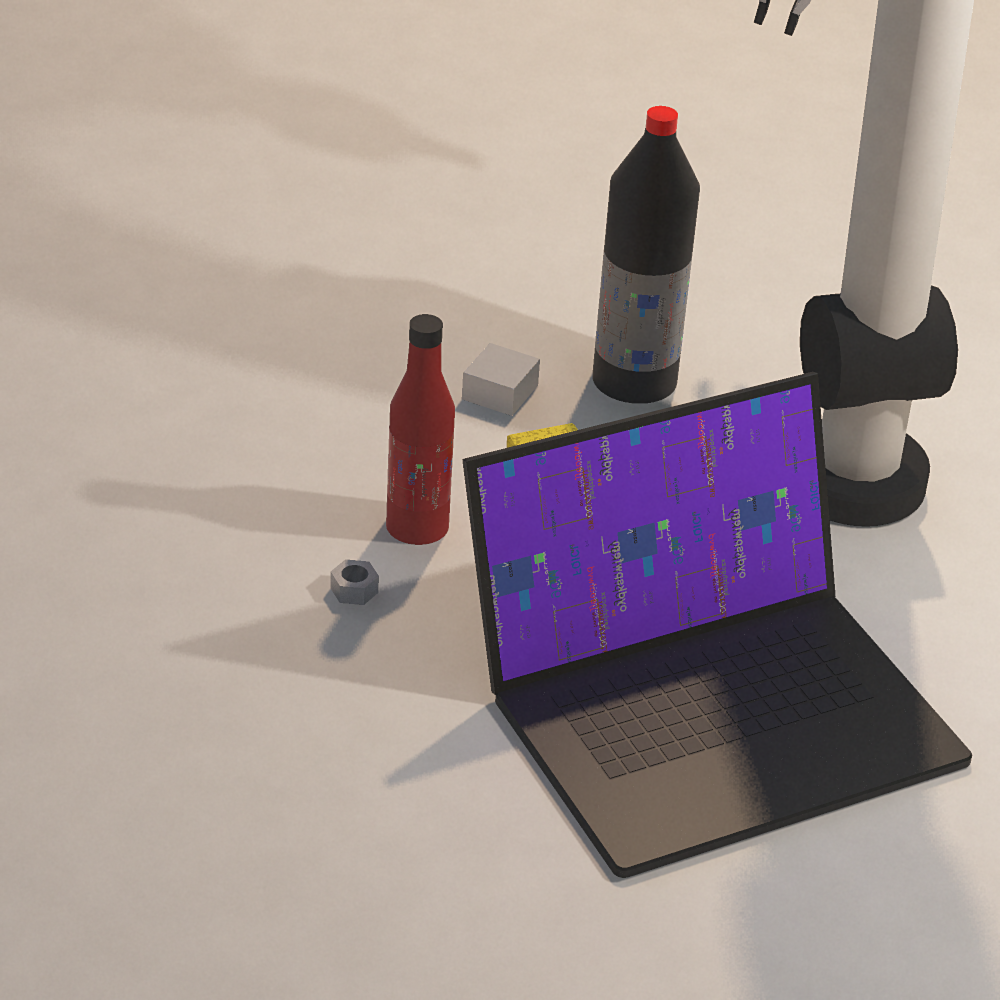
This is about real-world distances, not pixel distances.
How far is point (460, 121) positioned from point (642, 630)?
95.9cm

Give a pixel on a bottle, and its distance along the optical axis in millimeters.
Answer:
[421,441], 2349 millimeters

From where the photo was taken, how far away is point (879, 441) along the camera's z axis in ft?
8.046

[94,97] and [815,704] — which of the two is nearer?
[815,704]

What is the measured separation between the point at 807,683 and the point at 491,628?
288 millimetres

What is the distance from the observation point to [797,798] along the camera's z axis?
216.7cm

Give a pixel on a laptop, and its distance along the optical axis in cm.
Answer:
(688,628), 231.9 cm

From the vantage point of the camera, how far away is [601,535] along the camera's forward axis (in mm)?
2257

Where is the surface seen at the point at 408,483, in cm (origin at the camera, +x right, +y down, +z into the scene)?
(-8.5, -1.5, 238.1)

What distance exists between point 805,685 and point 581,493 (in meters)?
0.265

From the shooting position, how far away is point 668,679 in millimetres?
2274

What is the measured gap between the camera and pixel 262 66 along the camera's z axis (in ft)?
10.277

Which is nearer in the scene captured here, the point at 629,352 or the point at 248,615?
the point at 248,615

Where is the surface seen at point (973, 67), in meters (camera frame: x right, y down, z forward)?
(0.593, -0.542, 3.227)

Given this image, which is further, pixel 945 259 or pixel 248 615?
pixel 945 259

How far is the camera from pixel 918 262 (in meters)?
2.342

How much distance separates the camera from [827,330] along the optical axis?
94.27 inches

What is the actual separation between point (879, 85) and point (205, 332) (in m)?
0.789

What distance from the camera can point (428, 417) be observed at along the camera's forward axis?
233.7cm
